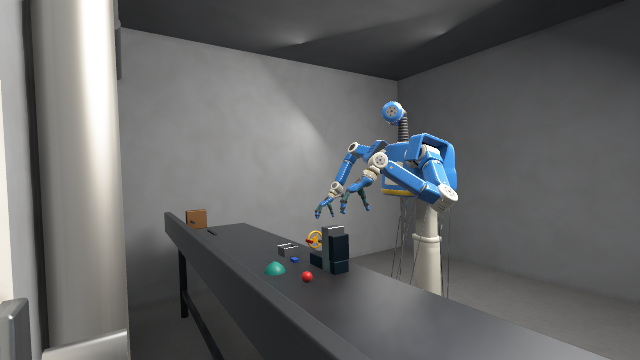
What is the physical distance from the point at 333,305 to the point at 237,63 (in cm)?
347.4

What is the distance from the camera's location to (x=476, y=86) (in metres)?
4.244

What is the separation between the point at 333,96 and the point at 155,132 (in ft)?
8.365

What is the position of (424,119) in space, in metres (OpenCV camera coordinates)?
(1.728, -1.000, 4.994)

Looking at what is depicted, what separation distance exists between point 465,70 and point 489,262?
2746 millimetres

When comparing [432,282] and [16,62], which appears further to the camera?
[432,282]

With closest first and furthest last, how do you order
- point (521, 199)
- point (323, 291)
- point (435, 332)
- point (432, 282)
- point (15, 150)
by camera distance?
point (15, 150)
point (435, 332)
point (323, 291)
point (432, 282)
point (521, 199)

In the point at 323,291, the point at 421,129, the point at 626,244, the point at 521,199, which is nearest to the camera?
the point at 323,291

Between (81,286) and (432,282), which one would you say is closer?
(81,286)

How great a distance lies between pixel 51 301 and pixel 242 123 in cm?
331.2

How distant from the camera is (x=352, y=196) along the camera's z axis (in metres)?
4.901

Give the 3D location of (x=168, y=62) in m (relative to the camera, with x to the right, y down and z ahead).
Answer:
(-1.721, -1.335, 3.432)

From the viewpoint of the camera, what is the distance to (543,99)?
140.90 inches

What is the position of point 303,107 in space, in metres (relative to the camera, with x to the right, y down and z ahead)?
(-0.240, -1.055, 4.395)

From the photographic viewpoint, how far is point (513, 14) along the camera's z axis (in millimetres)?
3181

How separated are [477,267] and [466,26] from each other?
3121 millimetres

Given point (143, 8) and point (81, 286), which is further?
point (143, 8)

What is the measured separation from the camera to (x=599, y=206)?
3.196 meters

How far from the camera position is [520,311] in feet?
9.567

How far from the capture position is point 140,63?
10.771ft

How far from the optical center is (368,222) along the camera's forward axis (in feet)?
16.708

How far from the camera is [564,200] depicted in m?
3.448

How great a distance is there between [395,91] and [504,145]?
7.014ft
